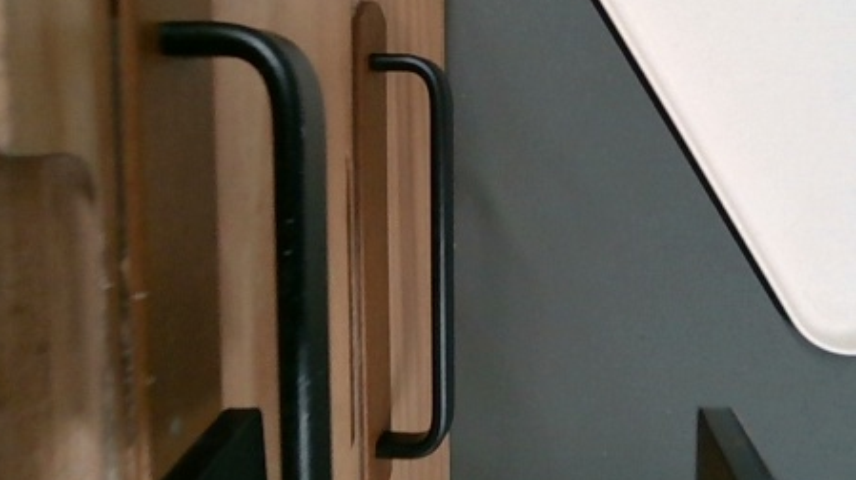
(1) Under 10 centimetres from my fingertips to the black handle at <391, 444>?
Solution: Nope.
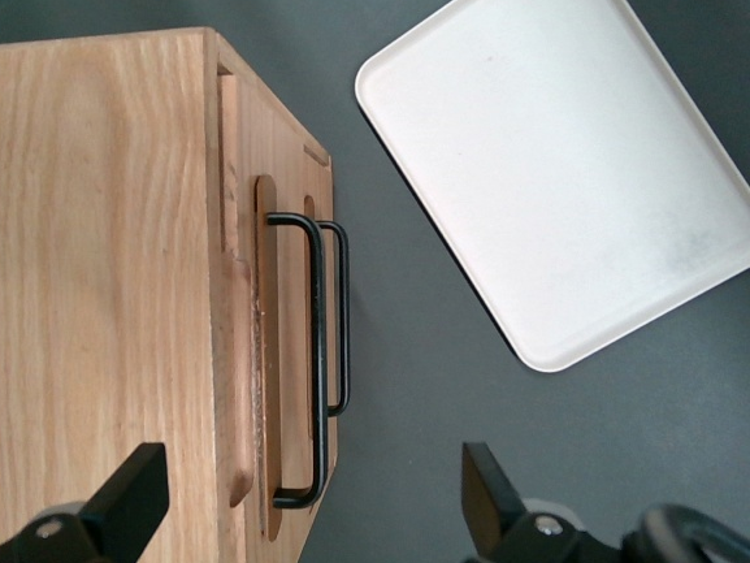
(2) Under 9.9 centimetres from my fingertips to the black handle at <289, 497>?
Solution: Nope.
